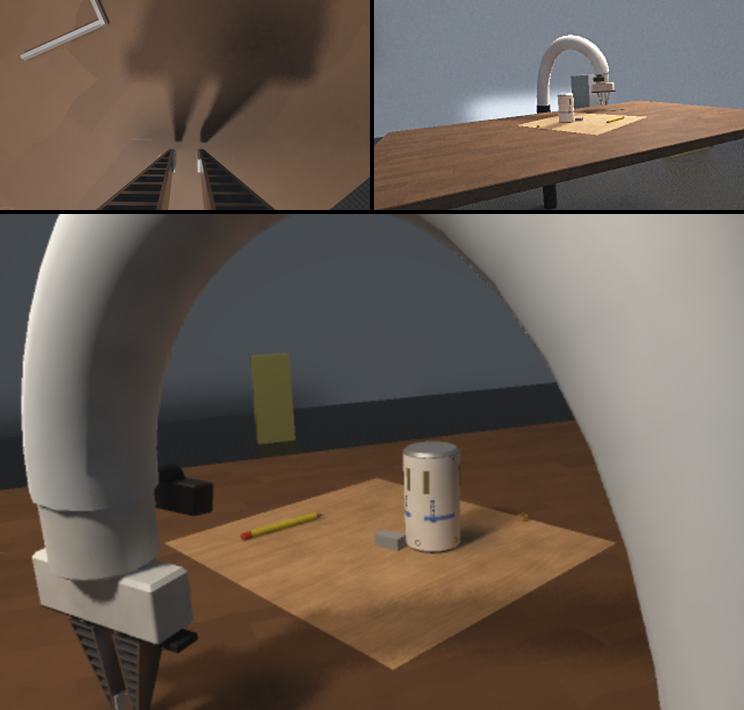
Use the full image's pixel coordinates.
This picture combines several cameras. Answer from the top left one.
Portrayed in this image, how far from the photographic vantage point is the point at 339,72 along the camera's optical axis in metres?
0.146

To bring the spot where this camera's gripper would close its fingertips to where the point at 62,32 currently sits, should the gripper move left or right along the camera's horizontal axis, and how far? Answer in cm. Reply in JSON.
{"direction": "left", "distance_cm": 9.4}

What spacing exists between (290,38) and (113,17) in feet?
0.429

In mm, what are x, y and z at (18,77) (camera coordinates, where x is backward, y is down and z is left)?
(-156, -21, 132)

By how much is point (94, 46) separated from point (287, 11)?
143 mm

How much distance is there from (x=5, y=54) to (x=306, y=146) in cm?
24.7

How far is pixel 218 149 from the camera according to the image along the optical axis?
160mm

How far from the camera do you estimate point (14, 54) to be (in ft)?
0.502

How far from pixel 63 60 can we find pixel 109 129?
0.063 m

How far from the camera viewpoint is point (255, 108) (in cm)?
15.3

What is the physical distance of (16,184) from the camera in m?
0.173

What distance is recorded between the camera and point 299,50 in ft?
0.472

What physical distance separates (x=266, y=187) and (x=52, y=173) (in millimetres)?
183

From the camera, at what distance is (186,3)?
141 mm

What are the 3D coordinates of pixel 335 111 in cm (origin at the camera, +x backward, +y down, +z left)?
(-15.1, 0.6, -11.5)

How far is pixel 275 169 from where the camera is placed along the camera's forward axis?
0.161 m

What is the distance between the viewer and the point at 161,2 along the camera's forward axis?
0.142 m

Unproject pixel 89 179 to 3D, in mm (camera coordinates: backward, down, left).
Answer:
(-169, 64, 82)

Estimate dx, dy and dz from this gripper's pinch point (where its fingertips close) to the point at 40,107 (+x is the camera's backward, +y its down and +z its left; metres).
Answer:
(-0.013, -0.035, 0.118)

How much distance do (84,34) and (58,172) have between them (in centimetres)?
11.7

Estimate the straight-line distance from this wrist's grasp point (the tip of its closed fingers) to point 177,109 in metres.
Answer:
0.035
